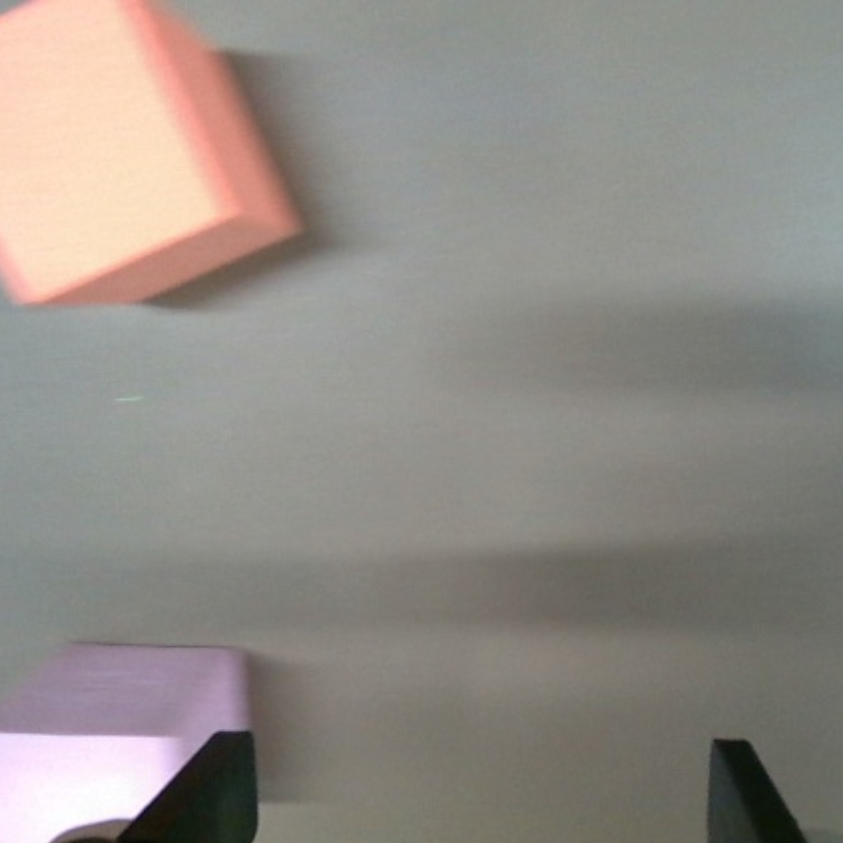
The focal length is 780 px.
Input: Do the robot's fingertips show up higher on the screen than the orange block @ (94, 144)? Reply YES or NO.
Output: NO.
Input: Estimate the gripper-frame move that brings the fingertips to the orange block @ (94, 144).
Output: Shift 9.6 cm left, 14.3 cm up and 3.4 cm forward.
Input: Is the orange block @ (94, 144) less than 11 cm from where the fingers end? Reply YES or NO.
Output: NO.
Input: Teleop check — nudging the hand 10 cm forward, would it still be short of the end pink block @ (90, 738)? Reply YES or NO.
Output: NO.
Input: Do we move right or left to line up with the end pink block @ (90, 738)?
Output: Left, I think.
